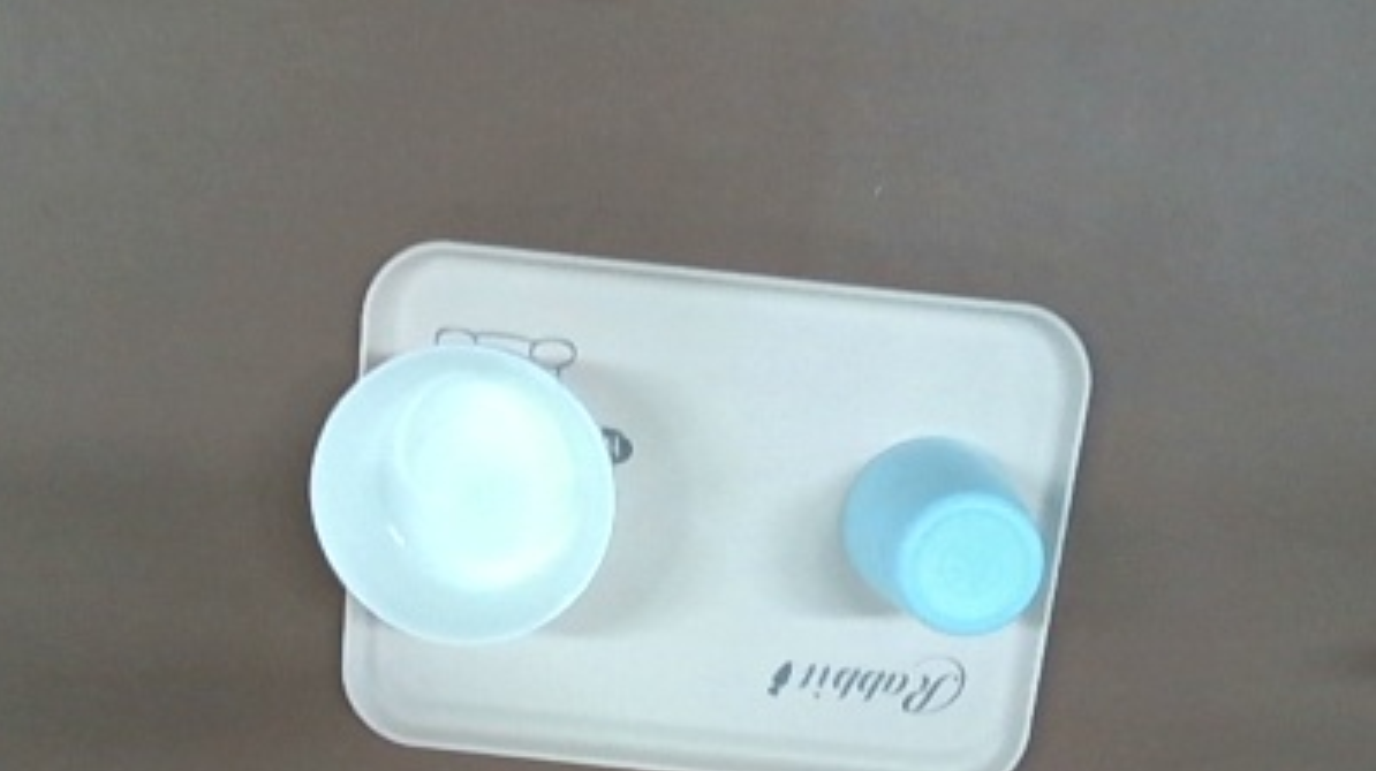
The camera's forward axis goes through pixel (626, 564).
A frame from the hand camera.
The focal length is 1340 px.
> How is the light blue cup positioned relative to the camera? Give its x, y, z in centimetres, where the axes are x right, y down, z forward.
11.5, -1.1, 48.9
